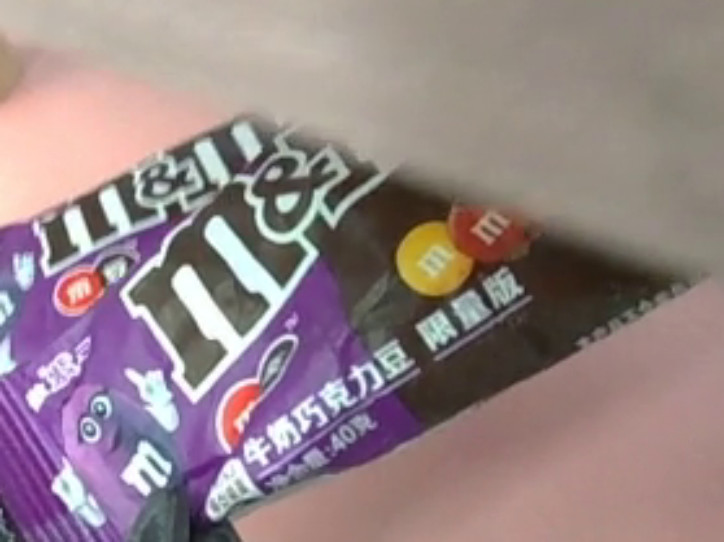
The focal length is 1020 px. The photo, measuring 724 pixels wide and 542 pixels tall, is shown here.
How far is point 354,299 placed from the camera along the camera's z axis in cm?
14.4

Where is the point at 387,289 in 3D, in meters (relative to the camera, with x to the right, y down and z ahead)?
(0.003, 0.003, 0.145)

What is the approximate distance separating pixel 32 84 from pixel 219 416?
0.18m

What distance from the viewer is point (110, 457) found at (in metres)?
0.14

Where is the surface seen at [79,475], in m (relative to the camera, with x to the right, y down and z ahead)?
(-0.042, 0.030, 0.145)

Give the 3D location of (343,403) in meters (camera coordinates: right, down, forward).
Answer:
(-0.003, 0.018, 0.138)

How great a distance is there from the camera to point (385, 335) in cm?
14.1

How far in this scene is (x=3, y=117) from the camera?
28.3 cm

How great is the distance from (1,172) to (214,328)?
146 millimetres

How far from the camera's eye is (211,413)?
0.466ft

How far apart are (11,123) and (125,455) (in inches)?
6.51

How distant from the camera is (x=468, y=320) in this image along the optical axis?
0.467 ft

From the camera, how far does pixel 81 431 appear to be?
0.484ft

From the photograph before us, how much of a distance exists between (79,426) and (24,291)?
0.08 m

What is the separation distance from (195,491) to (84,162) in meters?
0.15

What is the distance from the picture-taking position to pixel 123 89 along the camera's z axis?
277mm

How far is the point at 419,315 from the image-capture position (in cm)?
14.2
